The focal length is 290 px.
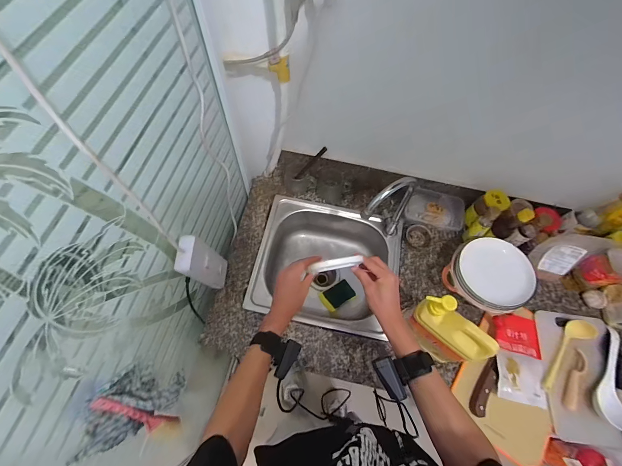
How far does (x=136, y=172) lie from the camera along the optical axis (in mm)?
418

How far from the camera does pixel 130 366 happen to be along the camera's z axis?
18.96 inches

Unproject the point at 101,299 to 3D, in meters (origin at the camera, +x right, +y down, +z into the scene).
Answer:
(-0.301, 0.096, 0.399)

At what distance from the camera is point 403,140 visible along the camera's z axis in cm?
92.0

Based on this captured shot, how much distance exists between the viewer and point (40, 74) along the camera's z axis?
266 mm

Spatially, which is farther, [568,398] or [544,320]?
[544,320]

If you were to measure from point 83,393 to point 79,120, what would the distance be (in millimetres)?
379

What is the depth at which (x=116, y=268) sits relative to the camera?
41.7 cm

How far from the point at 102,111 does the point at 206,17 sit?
0.914ft

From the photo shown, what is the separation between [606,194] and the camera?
72.8 centimetres

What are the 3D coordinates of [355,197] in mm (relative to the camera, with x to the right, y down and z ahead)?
(140, -109, 905)

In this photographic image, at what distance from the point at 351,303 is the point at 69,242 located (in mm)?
707

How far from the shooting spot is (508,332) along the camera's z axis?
2.452ft

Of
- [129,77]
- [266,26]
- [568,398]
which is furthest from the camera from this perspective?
[568,398]

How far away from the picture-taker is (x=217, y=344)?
0.701m

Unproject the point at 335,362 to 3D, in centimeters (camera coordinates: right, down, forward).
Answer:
(6.1, 32.6, 71.0)

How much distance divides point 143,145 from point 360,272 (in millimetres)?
426

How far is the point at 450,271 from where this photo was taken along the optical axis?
0.753m

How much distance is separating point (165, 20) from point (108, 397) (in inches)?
22.67

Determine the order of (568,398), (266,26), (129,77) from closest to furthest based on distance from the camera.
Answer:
(129,77) < (266,26) < (568,398)

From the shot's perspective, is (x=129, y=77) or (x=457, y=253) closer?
(x=129, y=77)

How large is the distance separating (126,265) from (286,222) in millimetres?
535

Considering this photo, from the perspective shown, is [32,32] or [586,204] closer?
[32,32]
